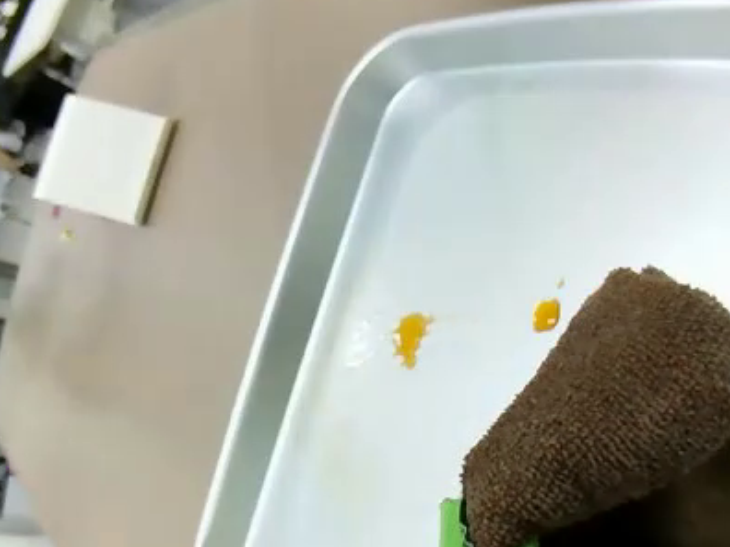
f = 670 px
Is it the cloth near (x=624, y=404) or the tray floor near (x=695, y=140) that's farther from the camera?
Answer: the tray floor
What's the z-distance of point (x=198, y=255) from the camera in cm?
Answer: approximately 50.8 cm
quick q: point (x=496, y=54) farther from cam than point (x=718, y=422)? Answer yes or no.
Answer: yes
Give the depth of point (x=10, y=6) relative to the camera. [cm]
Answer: approximately 421.6 cm
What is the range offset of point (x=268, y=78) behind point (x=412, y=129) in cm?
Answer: approximately 14.1 cm
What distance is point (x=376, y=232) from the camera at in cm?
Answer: approximately 36.3 cm
